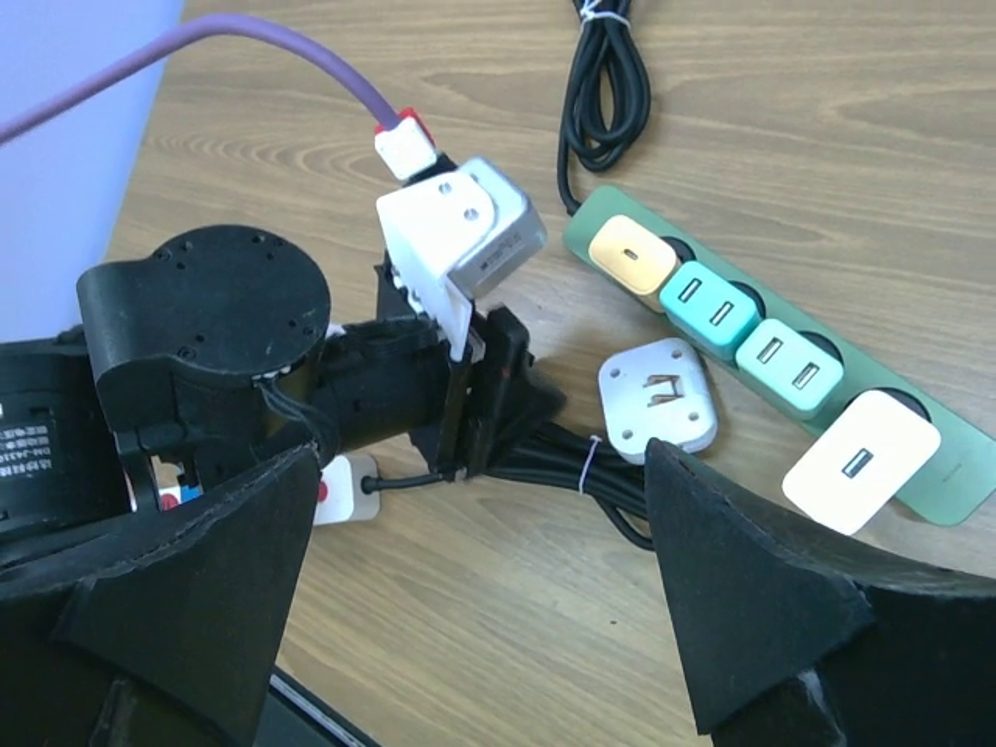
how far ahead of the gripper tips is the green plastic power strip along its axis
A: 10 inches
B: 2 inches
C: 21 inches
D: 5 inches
B
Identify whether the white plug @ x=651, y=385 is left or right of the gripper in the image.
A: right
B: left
A
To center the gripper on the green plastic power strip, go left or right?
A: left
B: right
B
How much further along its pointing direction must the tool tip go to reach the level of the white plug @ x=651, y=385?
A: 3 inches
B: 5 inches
B
